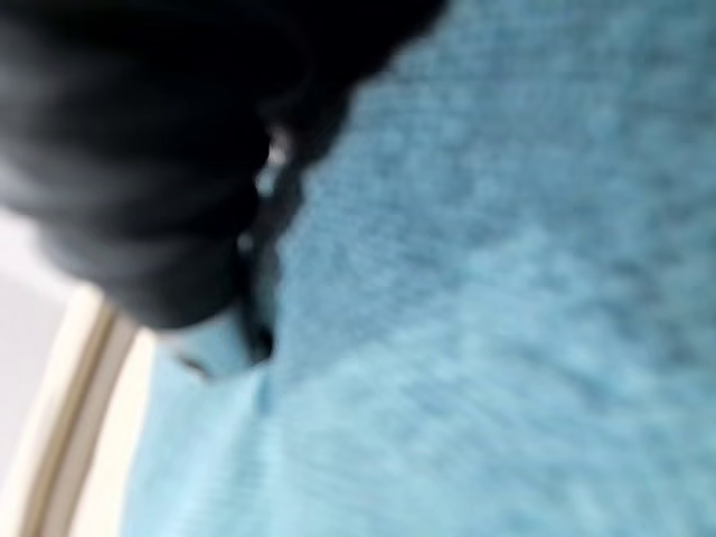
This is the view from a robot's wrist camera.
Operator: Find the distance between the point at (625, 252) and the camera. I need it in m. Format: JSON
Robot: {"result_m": 0.039}
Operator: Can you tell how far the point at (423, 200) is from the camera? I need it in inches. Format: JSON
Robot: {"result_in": 2.4}
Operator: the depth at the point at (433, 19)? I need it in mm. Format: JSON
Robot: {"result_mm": 61}
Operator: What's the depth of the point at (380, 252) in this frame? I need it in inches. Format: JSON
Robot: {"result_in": 2.6}
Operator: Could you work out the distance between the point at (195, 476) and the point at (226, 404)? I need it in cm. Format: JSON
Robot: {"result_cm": 2.5}
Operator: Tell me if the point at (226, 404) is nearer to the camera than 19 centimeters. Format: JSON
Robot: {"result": true}
